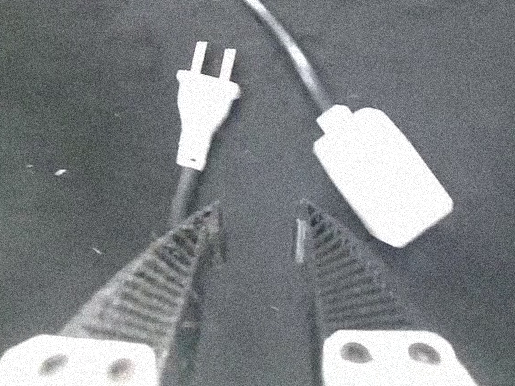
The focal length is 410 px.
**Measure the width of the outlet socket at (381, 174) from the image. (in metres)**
0.032

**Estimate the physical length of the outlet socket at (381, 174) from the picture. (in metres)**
0.059

